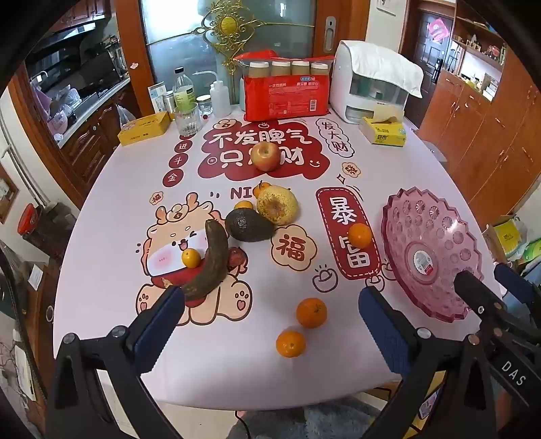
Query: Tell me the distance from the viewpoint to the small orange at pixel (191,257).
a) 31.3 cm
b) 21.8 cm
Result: a) 31.3 cm
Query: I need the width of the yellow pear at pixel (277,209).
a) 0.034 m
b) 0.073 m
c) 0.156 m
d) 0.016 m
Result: b) 0.073 m
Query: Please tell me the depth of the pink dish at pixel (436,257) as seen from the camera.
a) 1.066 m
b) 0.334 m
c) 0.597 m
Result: b) 0.334 m
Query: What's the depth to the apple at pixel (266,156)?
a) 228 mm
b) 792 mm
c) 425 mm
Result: c) 425 mm
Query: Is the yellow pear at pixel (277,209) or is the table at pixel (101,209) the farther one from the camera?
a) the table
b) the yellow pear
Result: a) the table
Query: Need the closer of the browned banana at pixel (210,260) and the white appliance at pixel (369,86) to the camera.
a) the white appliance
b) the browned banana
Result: b) the browned banana
